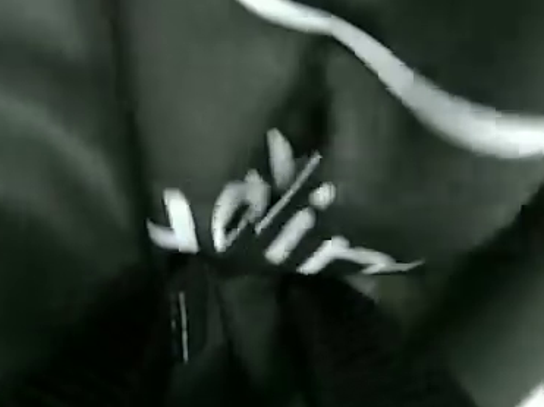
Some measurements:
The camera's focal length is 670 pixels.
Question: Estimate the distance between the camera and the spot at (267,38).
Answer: 105 millimeters

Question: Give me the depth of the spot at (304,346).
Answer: 104 millimeters

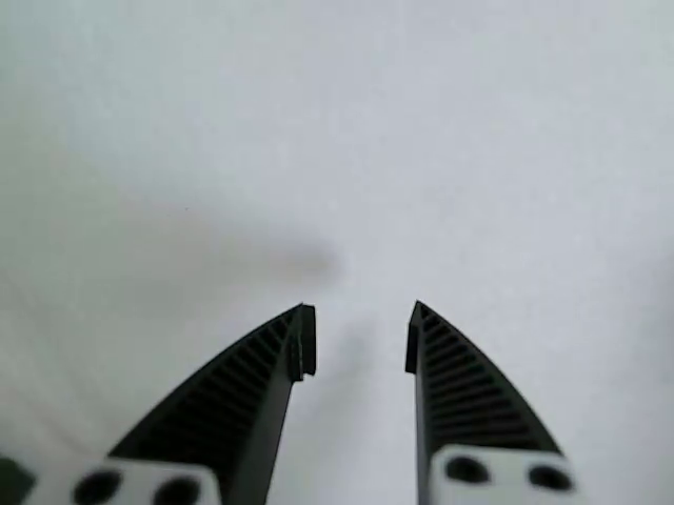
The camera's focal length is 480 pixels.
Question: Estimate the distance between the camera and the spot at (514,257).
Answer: 143 millimeters

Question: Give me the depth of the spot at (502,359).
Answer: 156 millimeters

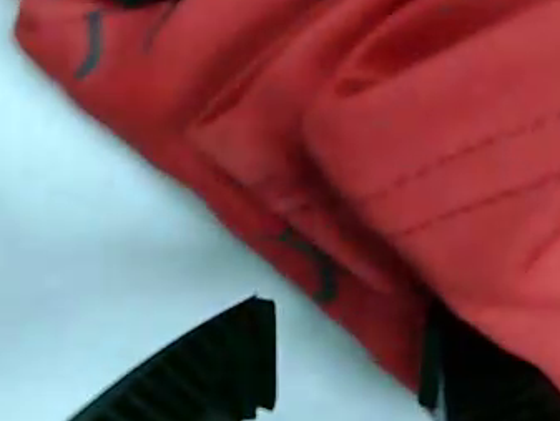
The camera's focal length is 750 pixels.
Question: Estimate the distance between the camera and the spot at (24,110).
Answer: 137 millimeters

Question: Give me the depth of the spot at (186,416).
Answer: 100 millimeters

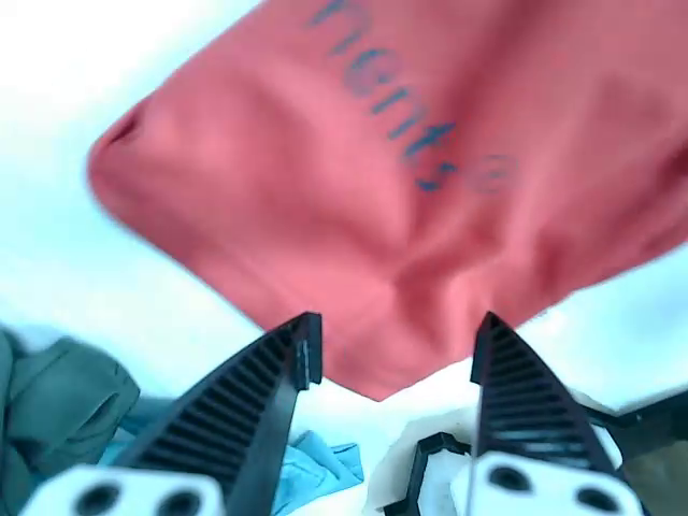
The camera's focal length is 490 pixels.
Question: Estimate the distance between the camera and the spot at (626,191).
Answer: 166 millimeters

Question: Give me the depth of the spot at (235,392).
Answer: 98 millimeters

